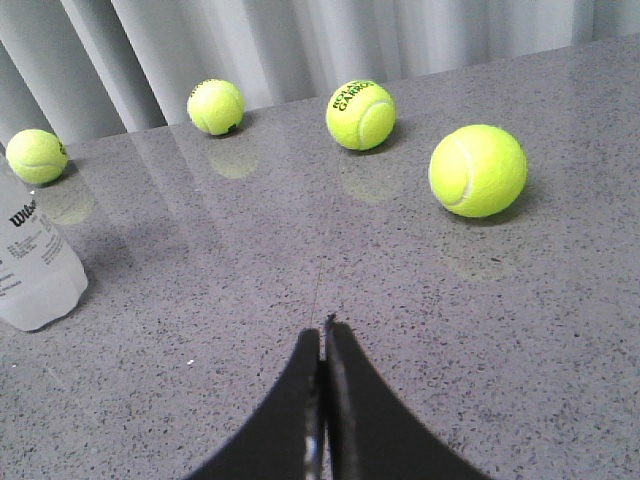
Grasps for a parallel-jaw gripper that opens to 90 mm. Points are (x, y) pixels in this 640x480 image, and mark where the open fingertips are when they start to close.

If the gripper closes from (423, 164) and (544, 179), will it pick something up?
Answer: Yes

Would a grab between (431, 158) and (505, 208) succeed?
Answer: Yes

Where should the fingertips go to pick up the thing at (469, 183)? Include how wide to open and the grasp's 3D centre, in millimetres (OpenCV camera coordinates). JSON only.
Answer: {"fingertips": [[420, 164], [537, 190]], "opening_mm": 90, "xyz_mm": [111, -37, 350]}

